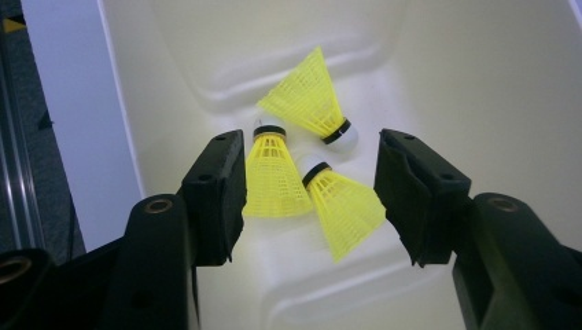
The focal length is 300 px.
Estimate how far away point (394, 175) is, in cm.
9.6
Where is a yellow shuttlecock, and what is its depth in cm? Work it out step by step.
Pixel: (277, 197)
Edge pixels: (277, 120), (277, 216)
Size in the image = 216 - 120 = 96 px
Real size: about 7.8 cm
Distance = focal length * real size / size in the image = 300 * 7.8 / 96 = 24.4 cm
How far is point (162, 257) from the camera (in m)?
0.06
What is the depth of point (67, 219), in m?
0.88
